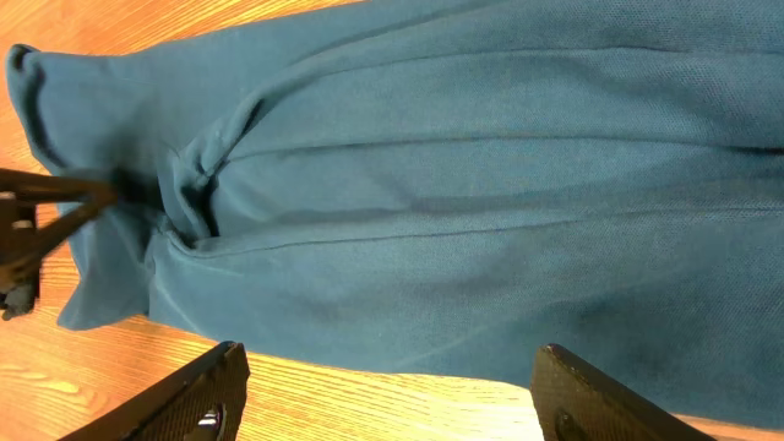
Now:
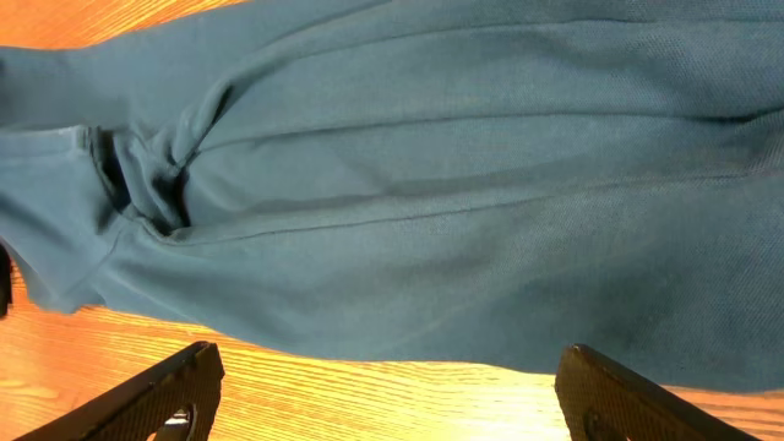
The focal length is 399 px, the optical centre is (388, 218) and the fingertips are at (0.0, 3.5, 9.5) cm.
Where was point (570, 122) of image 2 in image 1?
[600, 146]
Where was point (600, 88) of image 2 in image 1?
[632, 115]
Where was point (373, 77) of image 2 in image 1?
[402, 95]
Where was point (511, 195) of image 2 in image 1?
[538, 217]
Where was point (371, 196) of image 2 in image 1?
[397, 211]
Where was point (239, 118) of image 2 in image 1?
[269, 130]
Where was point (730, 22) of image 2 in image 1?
[768, 55]
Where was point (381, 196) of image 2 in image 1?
[406, 212]
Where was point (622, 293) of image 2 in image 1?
[649, 319]
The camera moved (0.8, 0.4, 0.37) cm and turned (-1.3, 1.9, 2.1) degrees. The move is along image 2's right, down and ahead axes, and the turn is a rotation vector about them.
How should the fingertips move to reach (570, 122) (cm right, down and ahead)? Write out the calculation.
Match in image 1: (600, 146)
Lens distortion: small, but the shift is too small to rely on once the turn is undone
Estimated depth ~ 20.2 cm
Right of the camera = (x - centre x) * depth / focal length = (570 - 388) * 20.2 / 399 = 9.2 cm
Down from the camera = (y - centre y) * depth / focal length = (122 - 218) * 20.2 / 399 = -4.9 cm
Offset = (right, down, depth) - fingertips = (9.2, -4.9, 20.2) - (0.0, 3.5, 9.5) = (9.2, -8.4, 10.7) cm
Between the fingers? no
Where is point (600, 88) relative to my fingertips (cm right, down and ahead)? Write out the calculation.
Match in image 1: (632, 115)
Lens distortion: small
Corrected for the turn = (632, 115) rotated by (1.3, -1.9, -2.1) degrees = (612, 99)
Disparity in x = 612 - 600 = 12 px
Pixels from centre = 612 - 388 = 224 px
Depth = (focal length * move right - pixels from centre * move ahead) / disparity = (399 * 0.8 - 224 * 0.37) / 12 = (319.2 - 82.88) / 12 = 236.32 / 12 = 19.7 cm
Right of the camera ~ 10.6 cm
Down from the camera ~ -6.5 cm
Offset = (right, down, depth) - fingertips = (10.6, -6.5, 19.7) - (0.0, 3.5, 9.5) = (10.6, -10.0, 10.2) cm
Between the fingers? no
